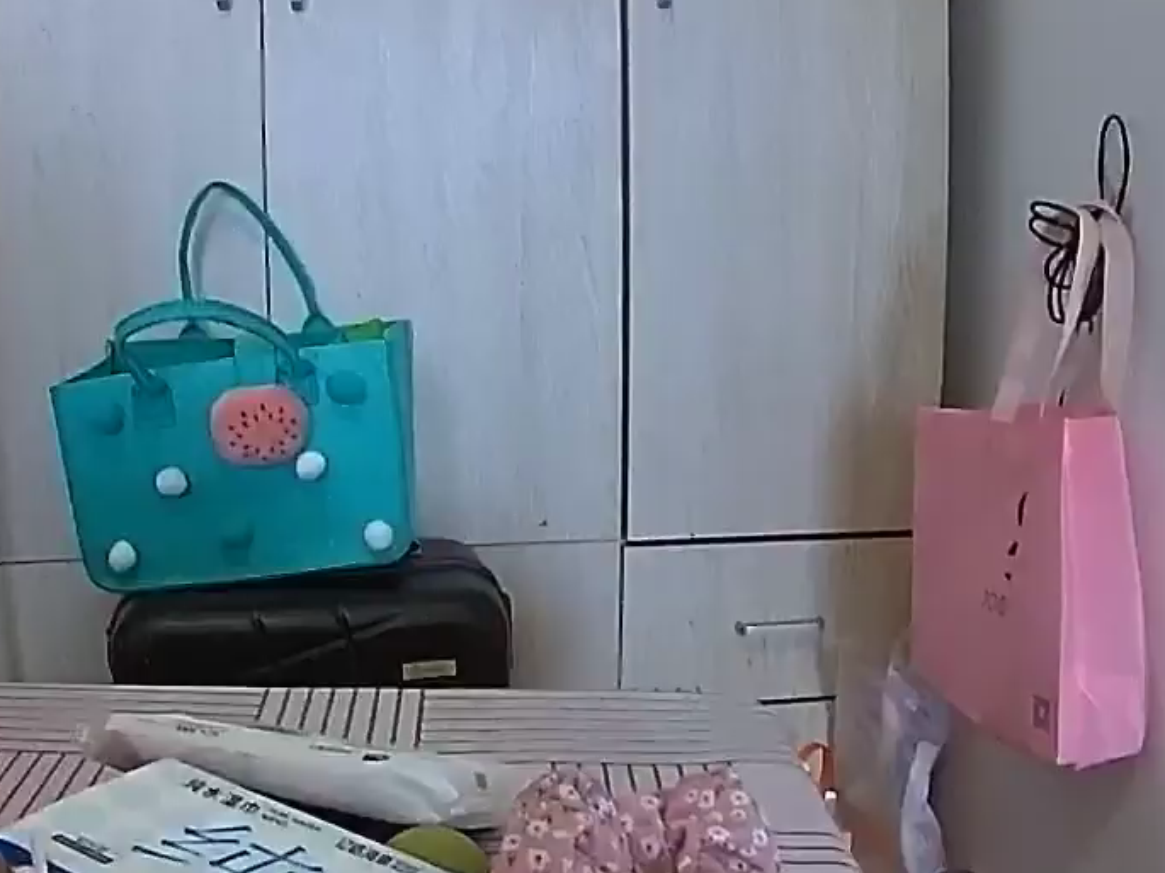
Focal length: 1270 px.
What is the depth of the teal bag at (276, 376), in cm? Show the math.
Actual span: about 29.7 cm
Opposite edges: (52, 397), (409, 364)
Span in pixels = sqrt((409 - 52)^2 + (397 - 364)^2) = 359 px
Depth = focal length * actual span / span in pixels = 1270 * 29.7 / 359 = 105.1 cm
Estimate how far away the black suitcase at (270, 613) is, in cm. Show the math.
Actual span: about 33.5 cm
Opposite edges: (114, 613), (511, 613)
Span in pixels = 511 - 114 = 397 px
Depth = focal length * actual span / span in pixels = 1270 * 33.5 / 397 = 107.2 cm
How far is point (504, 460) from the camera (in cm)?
123.0
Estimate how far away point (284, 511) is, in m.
1.046
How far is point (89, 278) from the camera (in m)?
1.133
